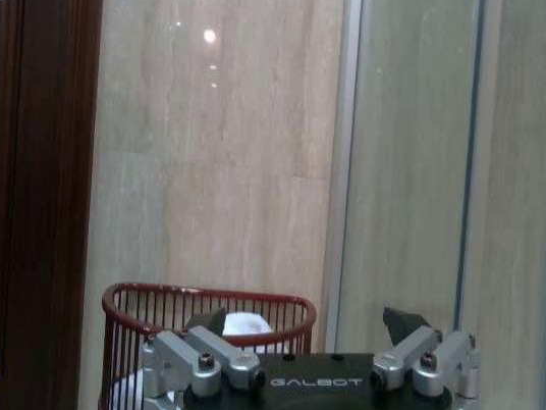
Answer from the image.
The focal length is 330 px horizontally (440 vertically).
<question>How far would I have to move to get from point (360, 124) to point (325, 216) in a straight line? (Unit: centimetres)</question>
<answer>17.2 centimetres</answer>
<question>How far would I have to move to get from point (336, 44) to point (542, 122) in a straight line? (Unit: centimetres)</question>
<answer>49.6 centimetres</answer>
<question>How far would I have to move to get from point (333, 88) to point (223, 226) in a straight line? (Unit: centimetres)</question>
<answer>34.5 centimetres</answer>
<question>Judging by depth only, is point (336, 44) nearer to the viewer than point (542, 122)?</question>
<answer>No</answer>
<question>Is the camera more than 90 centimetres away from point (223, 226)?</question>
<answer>No</answer>
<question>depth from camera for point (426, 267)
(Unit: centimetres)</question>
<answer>45.7 centimetres</answer>
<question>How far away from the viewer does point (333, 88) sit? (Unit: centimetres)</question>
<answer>75.7 centimetres</answer>
